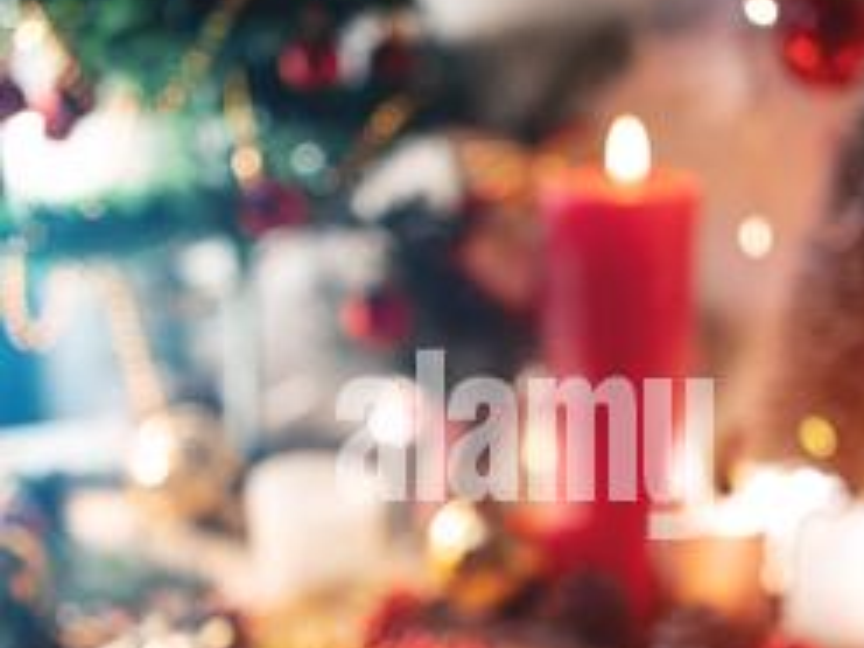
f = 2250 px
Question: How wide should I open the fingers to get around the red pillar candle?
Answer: Something like 5.8cm.

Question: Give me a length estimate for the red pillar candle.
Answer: Around 19.7cm long.

